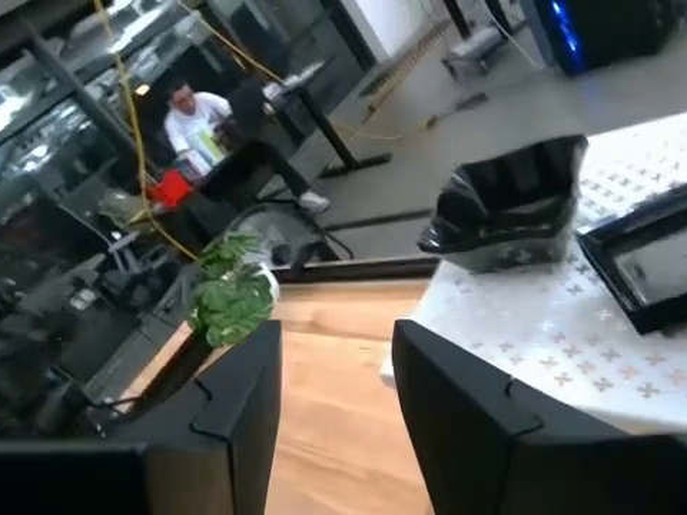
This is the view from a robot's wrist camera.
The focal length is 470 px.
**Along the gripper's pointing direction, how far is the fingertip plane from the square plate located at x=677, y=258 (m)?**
Approximately 0.092 meters

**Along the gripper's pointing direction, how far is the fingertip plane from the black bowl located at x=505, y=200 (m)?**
Approximately 0.209 meters

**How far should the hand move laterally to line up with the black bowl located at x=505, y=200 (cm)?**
12.7 centimeters to the right

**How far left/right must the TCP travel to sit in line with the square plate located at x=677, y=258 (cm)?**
15.4 centimeters to the right

